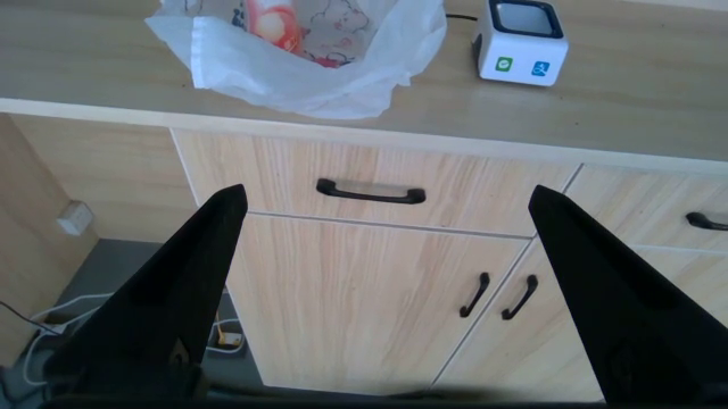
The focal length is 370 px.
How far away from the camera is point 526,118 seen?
0.428 metres

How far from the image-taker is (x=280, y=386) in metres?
1.036

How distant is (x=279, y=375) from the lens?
3.165 feet

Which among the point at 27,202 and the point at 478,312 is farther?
the point at 27,202

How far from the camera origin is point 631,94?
485mm

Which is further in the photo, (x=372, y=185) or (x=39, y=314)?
(x=39, y=314)

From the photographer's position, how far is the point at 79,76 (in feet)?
1.381

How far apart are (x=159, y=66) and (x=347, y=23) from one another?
0.256 meters

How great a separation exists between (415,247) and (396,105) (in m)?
0.207

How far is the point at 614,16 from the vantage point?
671mm

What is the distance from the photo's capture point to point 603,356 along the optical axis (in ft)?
0.295

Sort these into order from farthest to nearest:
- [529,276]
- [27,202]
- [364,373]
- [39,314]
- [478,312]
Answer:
[39,314]
[27,202]
[364,373]
[478,312]
[529,276]

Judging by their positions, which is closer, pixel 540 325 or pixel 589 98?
pixel 589 98

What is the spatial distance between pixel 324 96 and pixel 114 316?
316 millimetres

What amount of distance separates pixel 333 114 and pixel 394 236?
0.666 ft

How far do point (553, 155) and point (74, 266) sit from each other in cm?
149.1

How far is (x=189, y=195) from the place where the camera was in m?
1.149

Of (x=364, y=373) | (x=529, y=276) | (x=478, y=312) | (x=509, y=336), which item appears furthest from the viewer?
(x=364, y=373)

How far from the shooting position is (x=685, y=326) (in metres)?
0.074

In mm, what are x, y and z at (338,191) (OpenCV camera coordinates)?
(-32, -26, 442)

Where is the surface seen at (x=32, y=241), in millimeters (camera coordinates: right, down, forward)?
(-988, 81, 1095)

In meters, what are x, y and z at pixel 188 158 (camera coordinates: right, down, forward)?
(-0.208, -0.065, 0.434)

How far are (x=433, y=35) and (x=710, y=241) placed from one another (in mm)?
460
